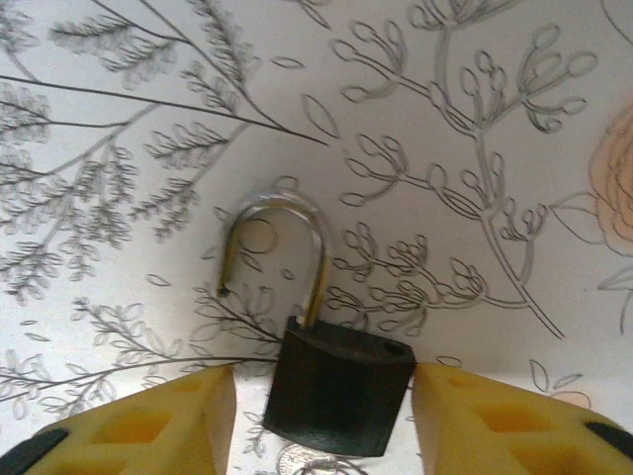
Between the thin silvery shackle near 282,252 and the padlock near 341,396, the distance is 3.6 centimetres.
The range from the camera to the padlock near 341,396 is 8.9 centimetres.
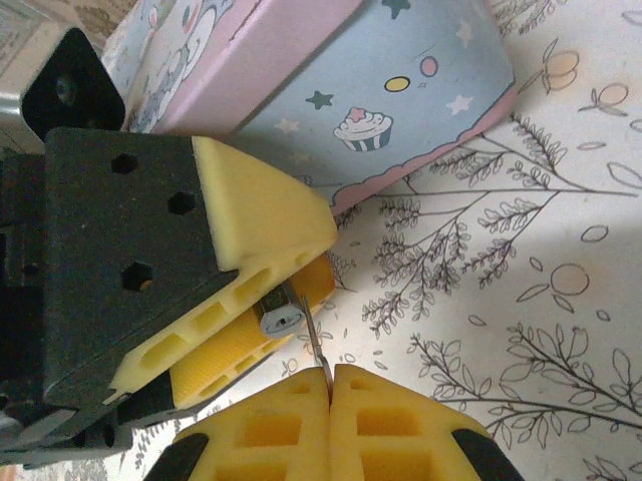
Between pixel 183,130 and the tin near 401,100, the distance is 5.9 centimetres.
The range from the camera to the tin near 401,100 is 10.9 centimetres.
